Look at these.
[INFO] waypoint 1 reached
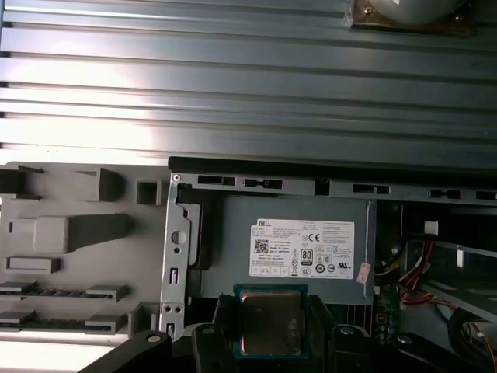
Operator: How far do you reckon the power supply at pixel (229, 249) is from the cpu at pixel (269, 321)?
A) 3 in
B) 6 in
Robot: A
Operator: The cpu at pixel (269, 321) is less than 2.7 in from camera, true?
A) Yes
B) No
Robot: B
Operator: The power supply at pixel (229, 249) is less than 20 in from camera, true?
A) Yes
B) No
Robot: A
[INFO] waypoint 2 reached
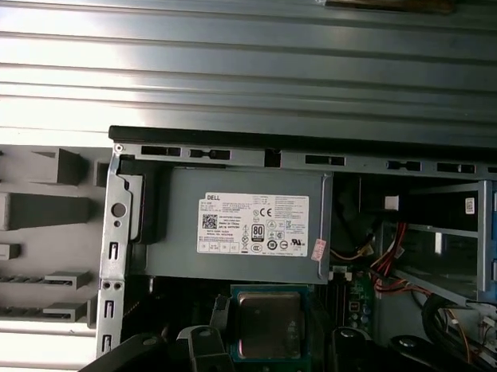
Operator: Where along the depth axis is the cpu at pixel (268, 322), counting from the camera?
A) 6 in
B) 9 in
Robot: A
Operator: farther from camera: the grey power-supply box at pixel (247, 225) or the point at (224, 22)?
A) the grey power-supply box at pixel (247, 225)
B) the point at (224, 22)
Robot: B
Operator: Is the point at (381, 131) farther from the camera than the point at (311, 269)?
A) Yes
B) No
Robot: A
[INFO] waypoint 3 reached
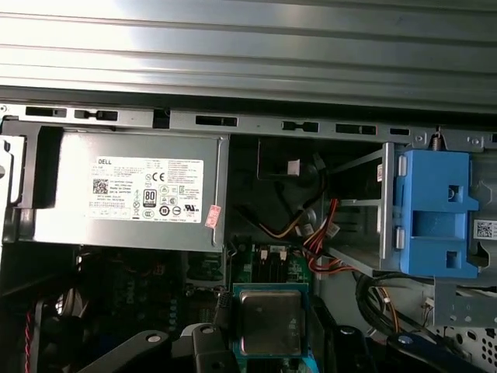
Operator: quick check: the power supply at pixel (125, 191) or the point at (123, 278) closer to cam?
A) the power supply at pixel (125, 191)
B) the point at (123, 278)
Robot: A
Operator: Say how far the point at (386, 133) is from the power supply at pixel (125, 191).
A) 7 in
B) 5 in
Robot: A
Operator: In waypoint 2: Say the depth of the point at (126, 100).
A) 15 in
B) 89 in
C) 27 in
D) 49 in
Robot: A
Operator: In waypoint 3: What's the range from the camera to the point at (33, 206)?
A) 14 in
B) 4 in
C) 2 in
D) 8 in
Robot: D
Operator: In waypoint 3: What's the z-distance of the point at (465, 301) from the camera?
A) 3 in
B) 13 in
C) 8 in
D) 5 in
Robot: C
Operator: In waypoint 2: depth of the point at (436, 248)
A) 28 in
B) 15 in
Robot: B
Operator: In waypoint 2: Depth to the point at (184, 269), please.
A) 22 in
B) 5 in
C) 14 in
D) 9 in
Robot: D
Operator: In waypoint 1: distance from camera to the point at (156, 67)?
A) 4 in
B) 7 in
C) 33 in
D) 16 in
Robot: D
